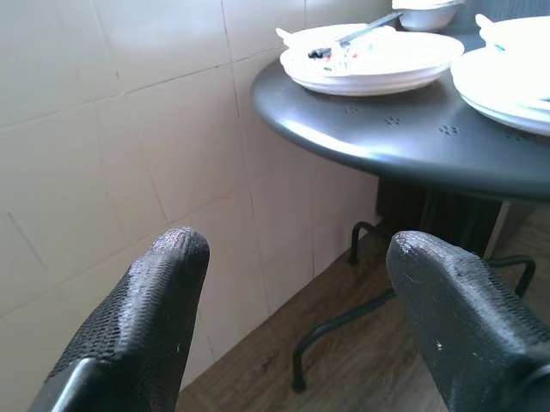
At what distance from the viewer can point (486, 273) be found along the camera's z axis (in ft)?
0.23

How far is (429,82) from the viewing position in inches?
15.29

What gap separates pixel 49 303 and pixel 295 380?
0.55 meters

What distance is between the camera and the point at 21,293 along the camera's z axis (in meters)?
0.48

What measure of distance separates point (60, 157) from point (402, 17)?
65.6cm

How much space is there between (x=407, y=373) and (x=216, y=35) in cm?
84.0

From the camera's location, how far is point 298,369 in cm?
78.6

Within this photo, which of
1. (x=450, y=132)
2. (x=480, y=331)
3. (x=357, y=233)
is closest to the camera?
(x=480, y=331)

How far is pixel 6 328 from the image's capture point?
484 mm

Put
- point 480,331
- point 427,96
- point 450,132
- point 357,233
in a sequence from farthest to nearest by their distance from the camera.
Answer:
1. point 357,233
2. point 427,96
3. point 450,132
4. point 480,331

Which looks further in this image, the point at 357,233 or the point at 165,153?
the point at 357,233

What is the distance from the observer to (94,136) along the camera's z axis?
1.524 feet

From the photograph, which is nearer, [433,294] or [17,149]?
[433,294]

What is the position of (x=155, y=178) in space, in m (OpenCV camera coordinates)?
(-0.196, -0.048, 0.555)

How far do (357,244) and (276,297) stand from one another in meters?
0.32

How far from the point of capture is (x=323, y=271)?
42.98 inches

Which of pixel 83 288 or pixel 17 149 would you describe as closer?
pixel 17 149

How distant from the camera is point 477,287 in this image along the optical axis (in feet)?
0.22

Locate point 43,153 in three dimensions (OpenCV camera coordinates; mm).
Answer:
(-293, -69, 430)

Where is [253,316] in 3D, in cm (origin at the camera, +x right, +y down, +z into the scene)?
(-6.6, 28.5, 91.9)

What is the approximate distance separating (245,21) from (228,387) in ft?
2.59

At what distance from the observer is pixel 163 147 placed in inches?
21.44

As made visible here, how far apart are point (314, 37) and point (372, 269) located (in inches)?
31.24
